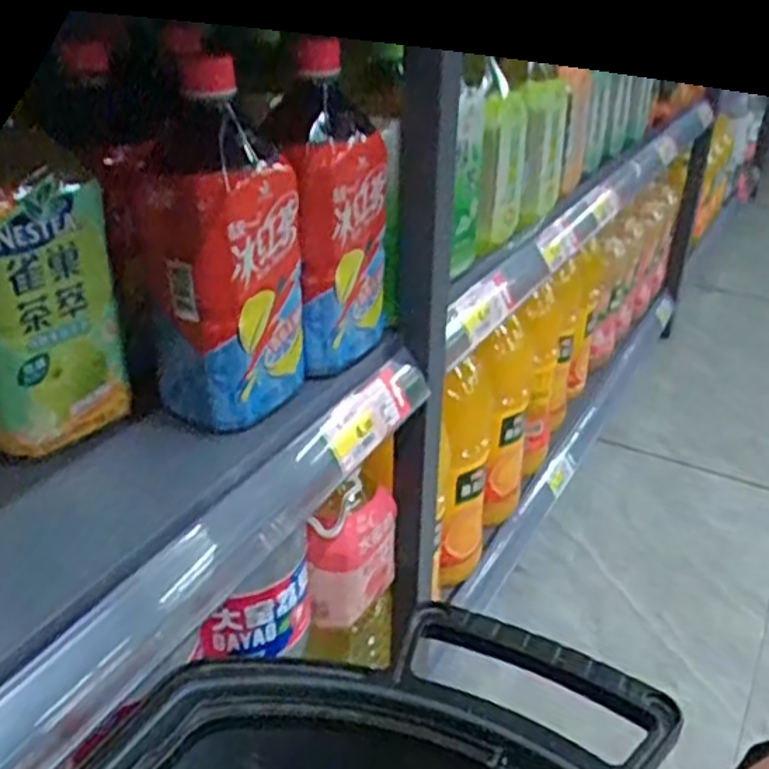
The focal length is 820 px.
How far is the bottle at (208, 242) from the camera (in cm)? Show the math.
Edge pixels: (208, 54), (229, 432)
Real size ≈ 22.9 cm
Size in pixels = √((229 - 208)² + (432 - 54)²) = 379 px
Depth = focal length × real size / size in pixels = 820 × 22.9 / 379 = 49.5 cm
